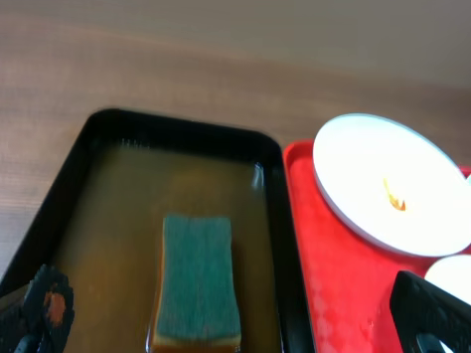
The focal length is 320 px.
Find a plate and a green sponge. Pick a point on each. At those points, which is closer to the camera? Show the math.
Plate: at (391, 182), depth ≈ 36.4 cm
Green sponge: at (198, 312), depth ≈ 20.0 cm
Comparison: 20.0 < 36.4
Closer: green sponge
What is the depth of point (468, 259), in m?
0.294
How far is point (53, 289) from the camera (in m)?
0.087
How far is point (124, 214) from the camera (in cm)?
27.3
